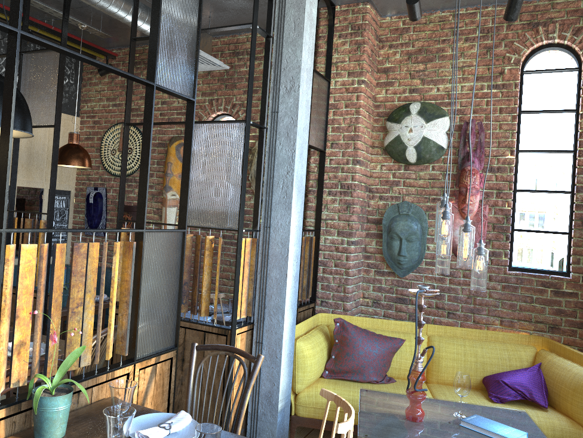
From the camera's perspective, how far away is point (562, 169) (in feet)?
13.8

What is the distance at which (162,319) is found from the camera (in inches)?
99.5

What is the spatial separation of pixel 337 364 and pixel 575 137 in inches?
96.9

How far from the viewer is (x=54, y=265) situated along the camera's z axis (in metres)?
1.89

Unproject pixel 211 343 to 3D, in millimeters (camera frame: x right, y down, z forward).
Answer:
(-488, 759, 3218)

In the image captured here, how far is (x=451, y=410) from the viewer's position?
308 cm

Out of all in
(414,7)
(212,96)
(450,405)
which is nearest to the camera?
(450,405)

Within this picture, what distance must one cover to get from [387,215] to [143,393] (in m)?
2.71

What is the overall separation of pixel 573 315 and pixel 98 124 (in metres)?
5.02

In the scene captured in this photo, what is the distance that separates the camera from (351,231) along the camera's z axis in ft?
14.3

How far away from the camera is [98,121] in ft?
19.4

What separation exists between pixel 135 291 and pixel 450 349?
2.61m

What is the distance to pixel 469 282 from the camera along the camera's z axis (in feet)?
14.2

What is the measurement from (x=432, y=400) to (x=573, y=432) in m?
0.92

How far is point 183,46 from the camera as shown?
253cm

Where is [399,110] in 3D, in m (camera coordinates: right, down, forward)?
(0.89, -0.90, 4.47)

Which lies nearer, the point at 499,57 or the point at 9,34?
the point at 9,34

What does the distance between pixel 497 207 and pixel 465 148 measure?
1.72 ft

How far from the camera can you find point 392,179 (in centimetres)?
460

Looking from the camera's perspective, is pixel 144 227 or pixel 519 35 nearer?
pixel 144 227

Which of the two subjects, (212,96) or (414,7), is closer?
(414,7)

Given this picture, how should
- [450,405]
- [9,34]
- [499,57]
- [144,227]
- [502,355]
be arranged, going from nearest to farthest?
[9,34]
[144,227]
[450,405]
[502,355]
[499,57]

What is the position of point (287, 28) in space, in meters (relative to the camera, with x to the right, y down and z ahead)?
(-0.03, -1.22, 3.34)
